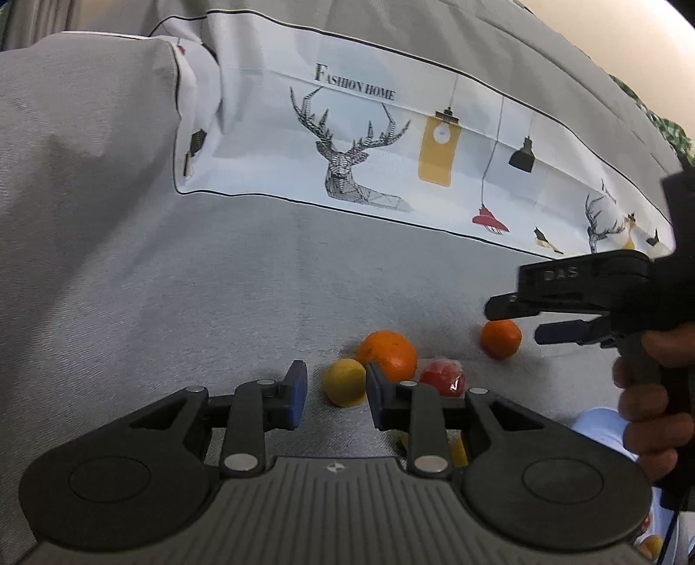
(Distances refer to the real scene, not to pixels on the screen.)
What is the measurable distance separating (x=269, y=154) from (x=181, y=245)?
0.739ft

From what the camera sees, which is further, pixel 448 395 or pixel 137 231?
pixel 137 231

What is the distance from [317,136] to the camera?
42.5cm

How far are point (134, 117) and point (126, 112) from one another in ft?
0.04

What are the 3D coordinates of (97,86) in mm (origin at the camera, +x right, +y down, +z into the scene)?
(-147, -124, 125)

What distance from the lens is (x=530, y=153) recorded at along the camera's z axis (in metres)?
0.47

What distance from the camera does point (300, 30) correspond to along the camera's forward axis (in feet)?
1.14

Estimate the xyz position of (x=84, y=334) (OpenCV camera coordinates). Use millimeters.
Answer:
(-155, 27, 151)

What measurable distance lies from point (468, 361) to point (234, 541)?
0.786ft

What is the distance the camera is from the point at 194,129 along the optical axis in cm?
32.3

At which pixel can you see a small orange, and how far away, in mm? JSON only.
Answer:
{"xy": [501, 339], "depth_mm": 253}

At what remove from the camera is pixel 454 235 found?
417 millimetres

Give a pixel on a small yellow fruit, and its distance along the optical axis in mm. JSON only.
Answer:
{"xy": [345, 381], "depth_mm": 173}

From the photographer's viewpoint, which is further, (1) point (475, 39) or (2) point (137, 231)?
(1) point (475, 39)

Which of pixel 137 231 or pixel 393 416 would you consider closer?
pixel 393 416

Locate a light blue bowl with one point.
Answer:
[601,427]

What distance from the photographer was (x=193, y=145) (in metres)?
0.34

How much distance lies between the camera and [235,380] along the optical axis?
175 mm

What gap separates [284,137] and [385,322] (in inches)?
12.06

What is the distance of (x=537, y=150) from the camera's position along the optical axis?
472mm
